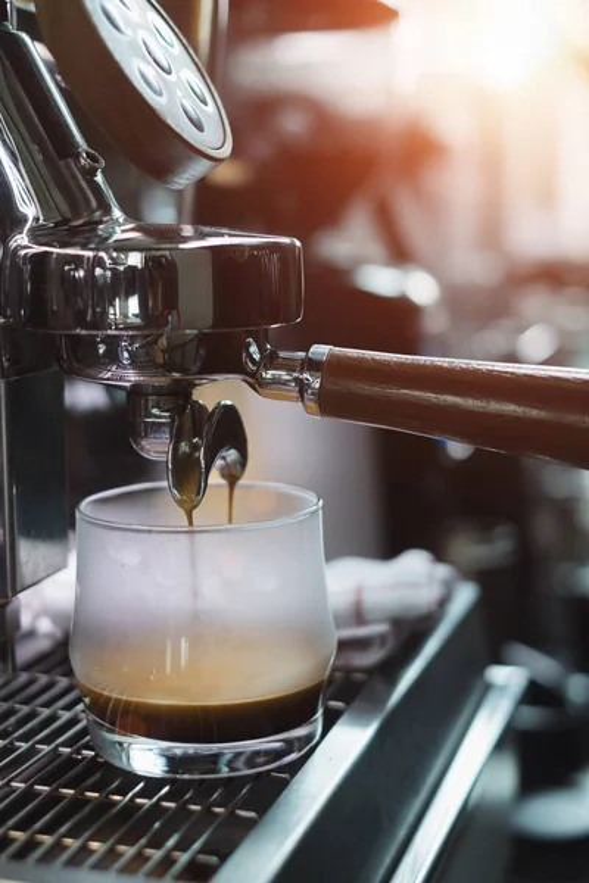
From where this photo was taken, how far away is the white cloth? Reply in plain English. About 66.9 centimetres.
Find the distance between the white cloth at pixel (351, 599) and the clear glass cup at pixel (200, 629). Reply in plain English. Estimated: 14.8 centimetres.
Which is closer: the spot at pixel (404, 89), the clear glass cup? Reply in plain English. The clear glass cup, I think.
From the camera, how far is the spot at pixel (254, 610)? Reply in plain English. Roughly 53.5 centimetres from the viewpoint.
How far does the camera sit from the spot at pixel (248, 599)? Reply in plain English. Around 53.4 centimetres.
